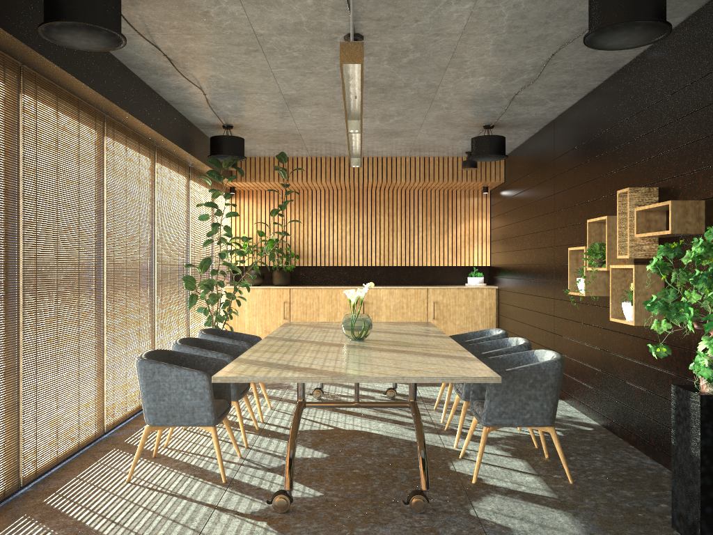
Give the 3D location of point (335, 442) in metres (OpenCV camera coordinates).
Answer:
(-0.20, 1.61, 5.71)

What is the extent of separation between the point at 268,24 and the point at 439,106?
2928 mm

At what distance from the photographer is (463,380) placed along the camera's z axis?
3.86m

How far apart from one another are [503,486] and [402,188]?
7.47m

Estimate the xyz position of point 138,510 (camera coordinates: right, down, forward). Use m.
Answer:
(-1.44, 1.61, 4.09)

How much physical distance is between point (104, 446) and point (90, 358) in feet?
2.64

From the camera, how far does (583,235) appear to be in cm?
680

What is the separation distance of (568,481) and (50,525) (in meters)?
3.60

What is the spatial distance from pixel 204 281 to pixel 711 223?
20.3 feet

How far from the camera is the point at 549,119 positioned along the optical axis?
309 inches

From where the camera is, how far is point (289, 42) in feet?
17.0

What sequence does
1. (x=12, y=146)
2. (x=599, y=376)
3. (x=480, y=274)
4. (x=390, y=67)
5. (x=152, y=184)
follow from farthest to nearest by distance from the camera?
(x=480, y=274), (x=152, y=184), (x=599, y=376), (x=390, y=67), (x=12, y=146)

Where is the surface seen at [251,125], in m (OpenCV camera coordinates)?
(-1.38, -1.88, 8.16)

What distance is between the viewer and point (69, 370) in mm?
5168

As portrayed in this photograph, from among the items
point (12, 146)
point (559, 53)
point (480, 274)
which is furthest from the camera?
point (480, 274)

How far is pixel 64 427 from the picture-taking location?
507 centimetres

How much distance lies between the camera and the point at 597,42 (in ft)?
12.9

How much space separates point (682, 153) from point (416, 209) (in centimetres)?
705

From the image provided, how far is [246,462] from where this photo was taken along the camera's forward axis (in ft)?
16.8

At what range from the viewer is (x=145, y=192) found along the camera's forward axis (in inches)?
276

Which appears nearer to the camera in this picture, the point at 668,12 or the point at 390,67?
the point at 668,12

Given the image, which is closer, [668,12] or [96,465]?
[668,12]

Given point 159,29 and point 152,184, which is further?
point 152,184
